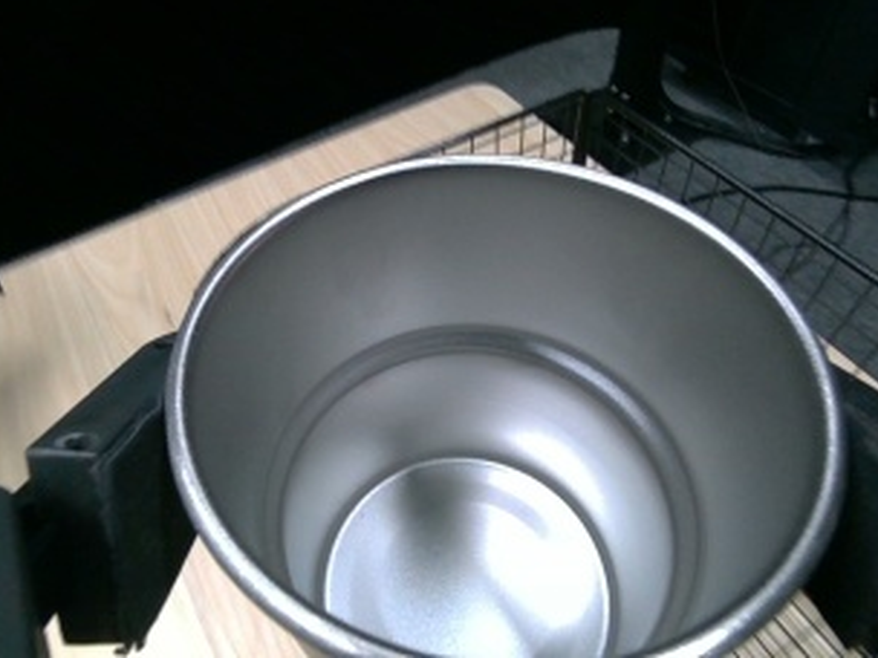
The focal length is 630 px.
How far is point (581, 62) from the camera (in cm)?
169.2
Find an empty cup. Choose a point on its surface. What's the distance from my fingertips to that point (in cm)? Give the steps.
Where the fingertips would meet: at (455, 348), depth: about 11.2 cm
Empty cup: at (503, 442), depth: about 11.1 cm
Ahead = object depth - fingertip depth = 11.1 - 11.2 = -0.1 cm
Right of the fingertips: about 0.8 cm
Down from the fingertips: about 1.7 cm
Total distance = sqrt(ahead^2 + right^2 + down^2) = sqrt((-0.1)^2 + 0.8^2 + 1.7^2) = 1.9 cm
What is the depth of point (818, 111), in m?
1.434
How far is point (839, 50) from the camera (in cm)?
133.6
